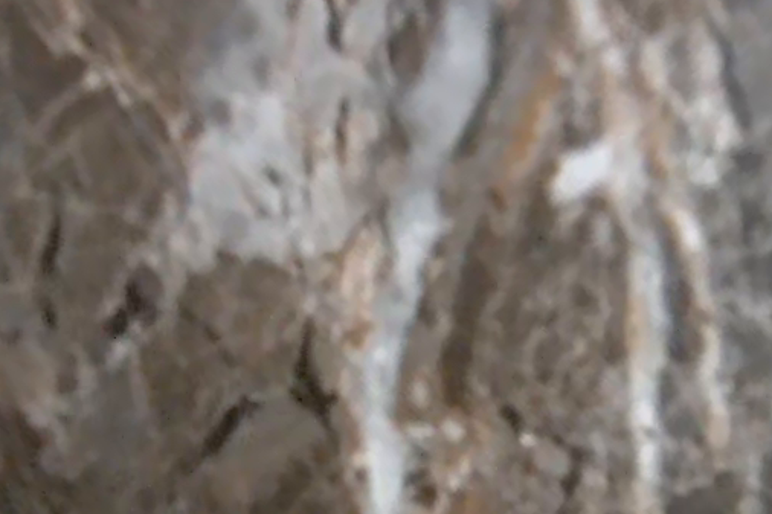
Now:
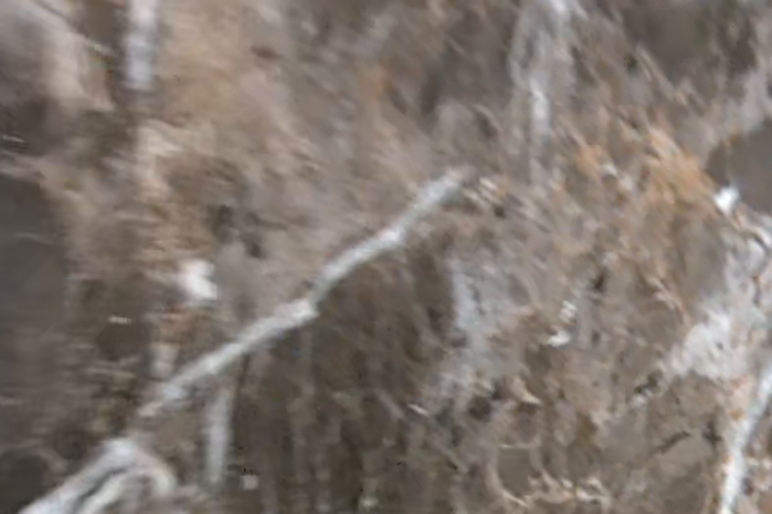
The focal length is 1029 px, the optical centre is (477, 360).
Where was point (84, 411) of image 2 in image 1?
out of view
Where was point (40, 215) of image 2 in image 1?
out of view
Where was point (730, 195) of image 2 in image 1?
out of view
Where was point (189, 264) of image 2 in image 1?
out of view
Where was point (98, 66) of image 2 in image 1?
out of view
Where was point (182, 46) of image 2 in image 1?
out of view
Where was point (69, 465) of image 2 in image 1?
out of view
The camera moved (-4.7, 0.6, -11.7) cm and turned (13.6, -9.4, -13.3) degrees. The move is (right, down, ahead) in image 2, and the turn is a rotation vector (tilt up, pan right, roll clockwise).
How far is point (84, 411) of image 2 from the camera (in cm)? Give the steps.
Match in image 1: out of view, so can't triangulate
Depth by eye ≈ 22.9 cm
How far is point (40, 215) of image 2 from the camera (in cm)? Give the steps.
Match in image 1: out of view, so can't triangulate
Depth by eye ≈ 22.9 cm
